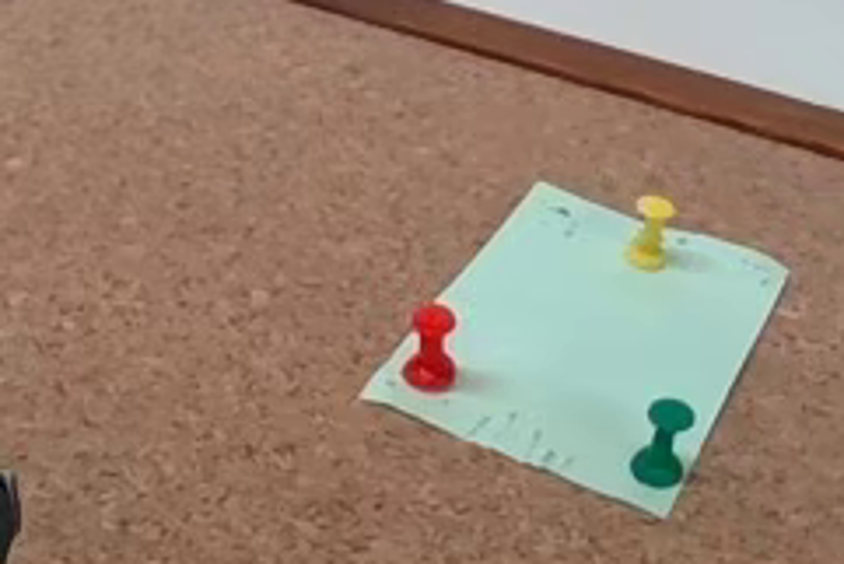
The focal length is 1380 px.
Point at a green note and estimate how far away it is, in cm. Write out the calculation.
Location: (569, 341)
Opposite edges: (452, 282), (725, 392)
Apparent span = √((725 − 452)² + (392 − 282)²) = 294 px
True span ≈ 4.8 cm
Depth = focal length × true span / apparent span = 1380 × 4.8 / 294 = 22.5 cm
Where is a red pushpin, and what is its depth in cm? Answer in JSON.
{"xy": [429, 369], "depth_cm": 21.2}
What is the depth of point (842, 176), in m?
0.273
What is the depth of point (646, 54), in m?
0.336
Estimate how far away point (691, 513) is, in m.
0.195
